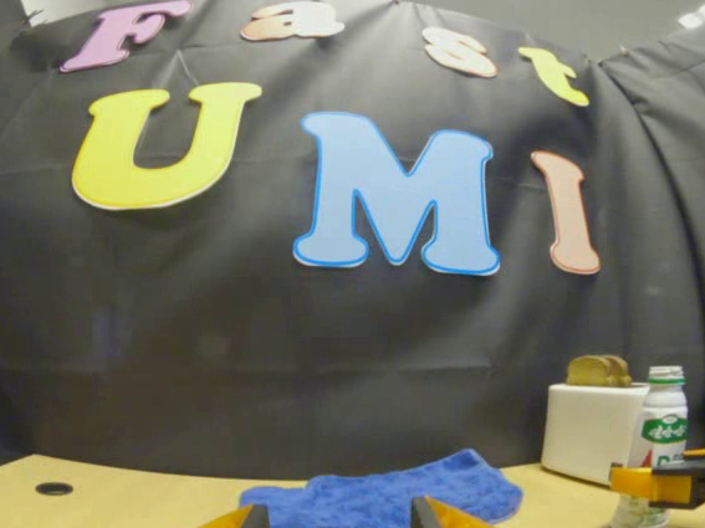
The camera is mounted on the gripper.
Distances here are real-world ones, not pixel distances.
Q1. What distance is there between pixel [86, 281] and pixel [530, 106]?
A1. Somewhere around 1.042 m.

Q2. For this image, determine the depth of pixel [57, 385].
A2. Roughly 0.516 m from the viewpoint.

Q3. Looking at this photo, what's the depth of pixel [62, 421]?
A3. Estimated at 0.507 m.

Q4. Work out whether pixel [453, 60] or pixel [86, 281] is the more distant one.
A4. The more distant is pixel [453, 60].

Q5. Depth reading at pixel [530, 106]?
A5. Close to 0.856 m.

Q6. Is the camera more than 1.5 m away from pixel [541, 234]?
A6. No.

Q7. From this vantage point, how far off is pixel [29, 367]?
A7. Looks like 0.505 m.

